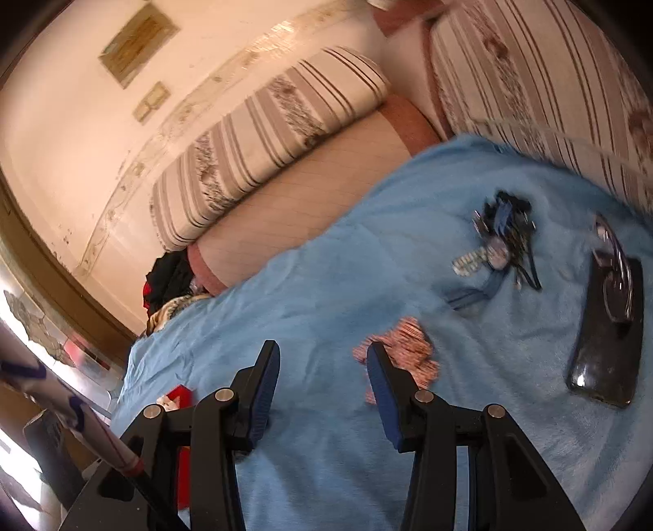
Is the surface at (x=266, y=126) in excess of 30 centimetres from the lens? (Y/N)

Y

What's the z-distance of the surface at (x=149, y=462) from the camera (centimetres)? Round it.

4 centimetres

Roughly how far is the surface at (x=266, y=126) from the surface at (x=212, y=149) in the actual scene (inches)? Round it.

7 inches

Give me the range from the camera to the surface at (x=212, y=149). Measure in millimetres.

570 millimetres

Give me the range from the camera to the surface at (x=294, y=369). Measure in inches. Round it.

13 inches

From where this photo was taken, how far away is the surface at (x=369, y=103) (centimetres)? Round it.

45 centimetres

